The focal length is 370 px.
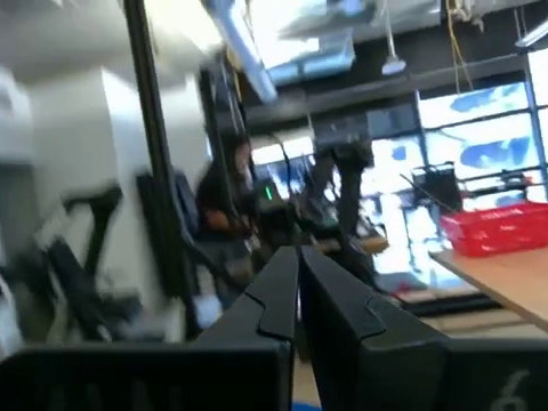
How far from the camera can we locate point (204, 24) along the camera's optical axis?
2.74 meters

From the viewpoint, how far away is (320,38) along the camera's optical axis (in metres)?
3.39

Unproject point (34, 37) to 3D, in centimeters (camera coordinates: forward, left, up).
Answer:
(242.5, 156.5, 110.2)

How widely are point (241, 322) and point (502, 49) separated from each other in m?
4.22

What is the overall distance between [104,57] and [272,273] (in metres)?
3.17

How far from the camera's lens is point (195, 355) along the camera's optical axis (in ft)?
0.12

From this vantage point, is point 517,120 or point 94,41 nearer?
point 94,41

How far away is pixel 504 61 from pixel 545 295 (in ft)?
12.60

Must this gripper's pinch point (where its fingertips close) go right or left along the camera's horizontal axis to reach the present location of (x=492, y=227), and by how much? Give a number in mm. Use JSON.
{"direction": "right", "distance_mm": 329}

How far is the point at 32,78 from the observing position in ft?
9.37

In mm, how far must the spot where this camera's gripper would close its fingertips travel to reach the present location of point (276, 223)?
478

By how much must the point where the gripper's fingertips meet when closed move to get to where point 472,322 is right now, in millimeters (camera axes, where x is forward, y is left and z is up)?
(560, -346, -191)

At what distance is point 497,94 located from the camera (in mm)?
3419

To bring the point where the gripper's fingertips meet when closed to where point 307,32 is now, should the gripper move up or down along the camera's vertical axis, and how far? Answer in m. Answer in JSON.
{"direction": "up", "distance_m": 1.522}

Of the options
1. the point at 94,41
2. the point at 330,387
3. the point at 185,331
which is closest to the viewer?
the point at 330,387

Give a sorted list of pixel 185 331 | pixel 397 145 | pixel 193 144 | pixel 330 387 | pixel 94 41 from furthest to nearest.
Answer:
pixel 397 145, pixel 193 144, pixel 94 41, pixel 185 331, pixel 330 387

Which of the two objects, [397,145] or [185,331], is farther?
[397,145]

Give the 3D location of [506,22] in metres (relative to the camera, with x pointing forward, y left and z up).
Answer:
(3.405, -2.119, 1.670)

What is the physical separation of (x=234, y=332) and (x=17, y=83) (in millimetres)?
3587

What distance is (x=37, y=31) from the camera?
2.38 metres

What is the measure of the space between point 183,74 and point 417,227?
2431mm

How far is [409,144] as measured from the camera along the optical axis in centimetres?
357.5

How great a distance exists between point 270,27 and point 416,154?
69.25 inches

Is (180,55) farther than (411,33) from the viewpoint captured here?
No

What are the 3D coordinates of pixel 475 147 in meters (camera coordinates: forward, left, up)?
(3.457, -1.860, 0.532)

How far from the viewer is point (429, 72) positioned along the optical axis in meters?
3.54

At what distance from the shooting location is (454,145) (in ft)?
11.47
